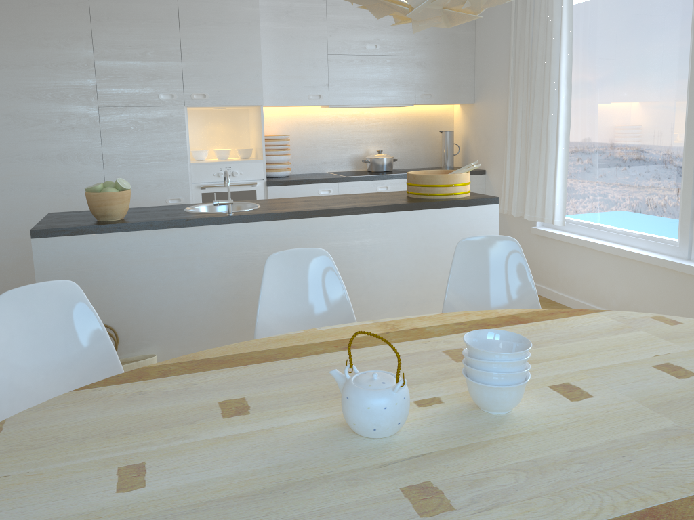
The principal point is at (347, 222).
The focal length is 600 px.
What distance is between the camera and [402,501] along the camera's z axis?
40.8 inches

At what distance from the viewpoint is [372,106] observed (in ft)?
17.1

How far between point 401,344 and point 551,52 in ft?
10.7

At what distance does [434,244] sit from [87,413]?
7.35ft

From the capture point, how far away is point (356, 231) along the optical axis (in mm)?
3159

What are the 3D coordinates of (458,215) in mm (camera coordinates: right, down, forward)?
(622, -36, 3345)

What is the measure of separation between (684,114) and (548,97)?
1.04m

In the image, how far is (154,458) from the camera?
3.91 ft

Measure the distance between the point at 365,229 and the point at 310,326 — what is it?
0.94 metres

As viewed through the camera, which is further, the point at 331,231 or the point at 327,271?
the point at 331,231

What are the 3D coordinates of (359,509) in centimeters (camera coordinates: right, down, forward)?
(2, 49, 102)

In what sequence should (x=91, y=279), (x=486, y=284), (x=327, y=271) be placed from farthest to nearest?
(x=91, y=279) → (x=486, y=284) → (x=327, y=271)

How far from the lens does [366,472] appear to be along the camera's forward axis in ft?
3.69

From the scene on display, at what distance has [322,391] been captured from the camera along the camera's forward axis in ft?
4.84

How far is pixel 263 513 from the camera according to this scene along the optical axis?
3.32 feet

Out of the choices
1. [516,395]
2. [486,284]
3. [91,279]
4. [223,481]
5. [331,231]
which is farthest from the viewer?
[331,231]

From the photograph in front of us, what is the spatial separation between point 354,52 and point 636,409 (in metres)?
4.21

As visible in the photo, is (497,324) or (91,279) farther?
(91,279)

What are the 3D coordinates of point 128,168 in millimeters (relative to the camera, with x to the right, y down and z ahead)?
(-1617, -394, 4436)

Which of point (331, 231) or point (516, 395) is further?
point (331, 231)

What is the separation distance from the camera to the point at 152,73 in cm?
440

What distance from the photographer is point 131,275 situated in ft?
9.25

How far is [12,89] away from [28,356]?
2939 mm
